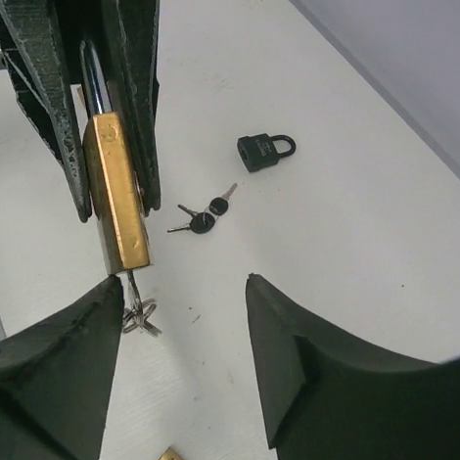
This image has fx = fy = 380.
Estimate how far the key near (218, 206) sits to the left or right of the gripper tips. Round it.
Compared with the fingertips, the key near (218, 206) sits off to the side by 0.05 meters right.
Suppose you drive the end effector forward by 0.2 meters. Would you still come up short of the key near (218, 206)? Write 1 for yes and 0 for no.
1
